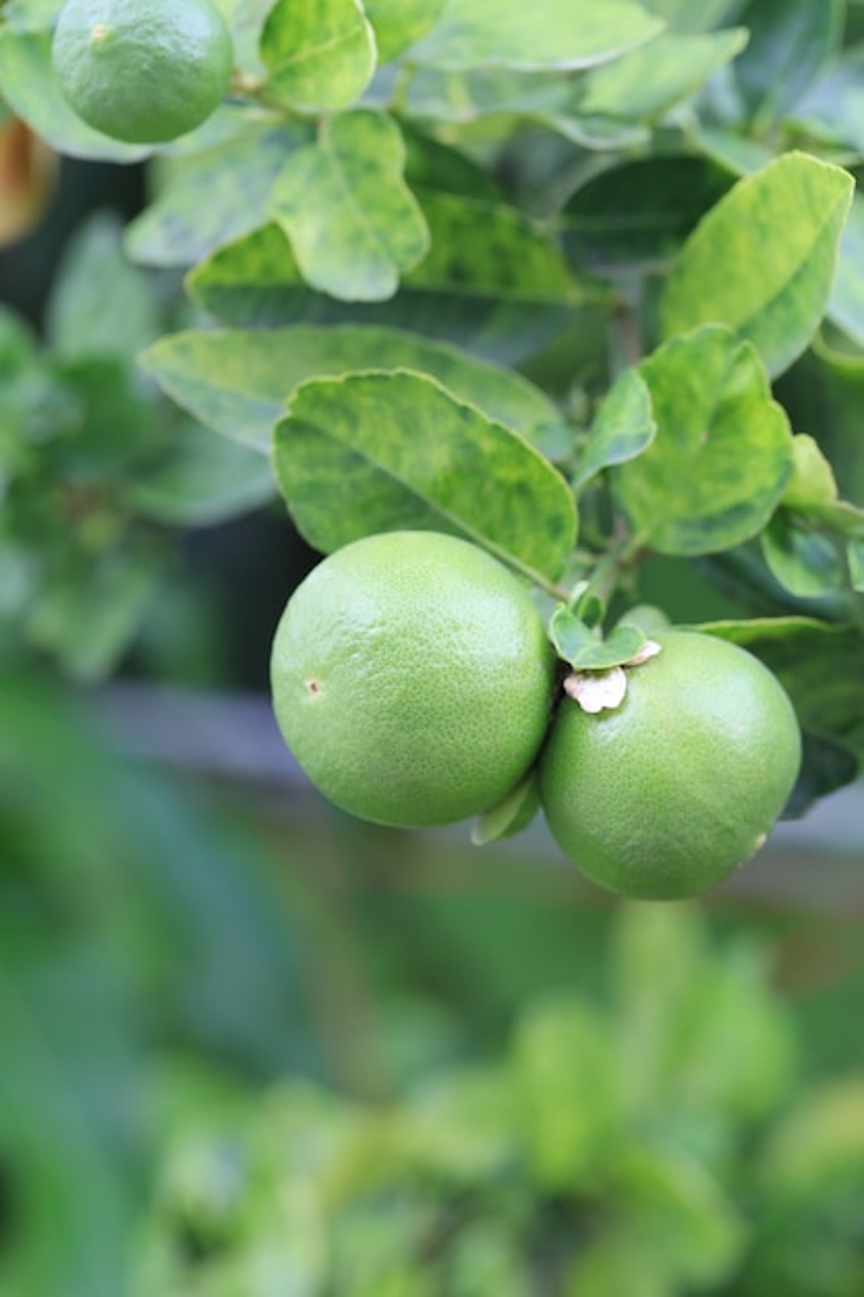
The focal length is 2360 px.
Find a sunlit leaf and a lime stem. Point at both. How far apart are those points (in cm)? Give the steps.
Sunlit leaf: pixel (417, 471), depth ≈ 40.4 cm
Lime stem: pixel (612, 566), depth ≈ 43.3 cm
Difference across the image ≈ 3.9 cm
Depth difference = 43.3 − 40.4 = 2.9 cm
Straight-line distance = √(difference across the image² + depth difference²) = √(3.9² + 2.9²) = 4.9 cm
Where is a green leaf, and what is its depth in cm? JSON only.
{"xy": [315, 351], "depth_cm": 45.6}
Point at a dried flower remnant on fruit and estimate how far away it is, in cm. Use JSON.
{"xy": [606, 682], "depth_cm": 37.6}
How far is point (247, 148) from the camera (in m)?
0.461
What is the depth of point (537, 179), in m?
0.580
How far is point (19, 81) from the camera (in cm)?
43.1
